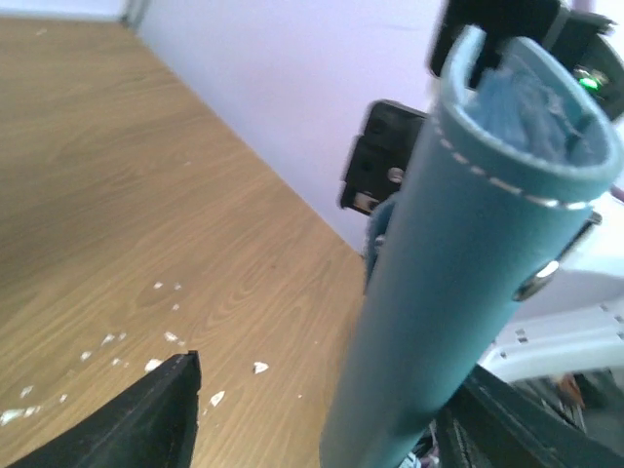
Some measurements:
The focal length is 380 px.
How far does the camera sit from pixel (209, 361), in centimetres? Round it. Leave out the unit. 41
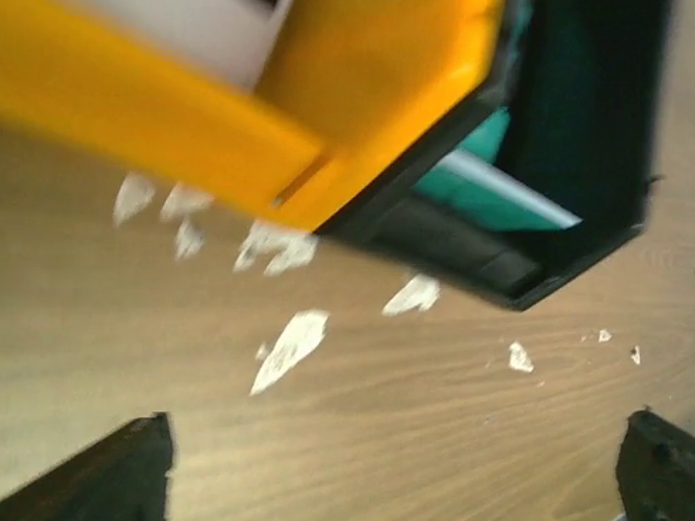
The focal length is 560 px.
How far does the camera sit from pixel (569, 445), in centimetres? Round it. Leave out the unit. 35
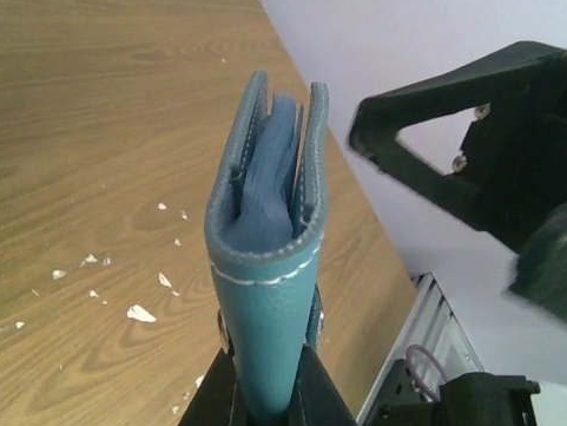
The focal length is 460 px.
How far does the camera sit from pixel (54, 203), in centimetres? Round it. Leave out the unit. 30
